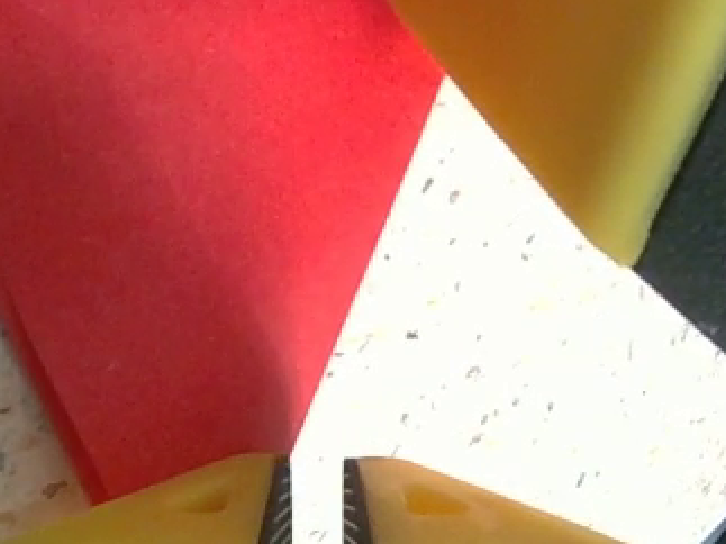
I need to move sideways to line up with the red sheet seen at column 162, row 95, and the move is 14 mm to the left.
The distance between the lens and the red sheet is 76 mm.
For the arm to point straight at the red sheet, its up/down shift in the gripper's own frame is 44 mm up.
